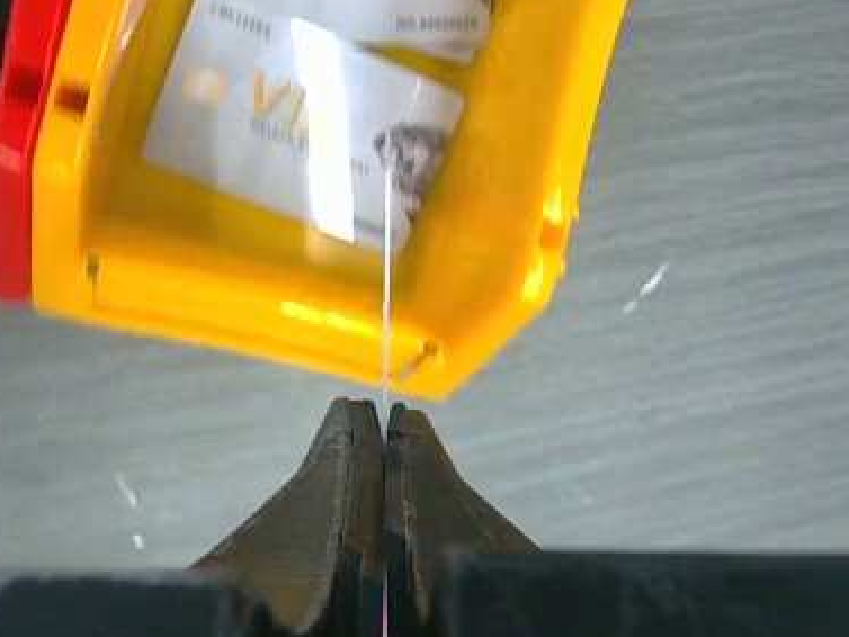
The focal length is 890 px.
### how far is the pale credit card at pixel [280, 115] from the camera along each axis (x right, y down, z forward)? give three numbers in centimeters.
[-3.5, -5.6, 26.1]

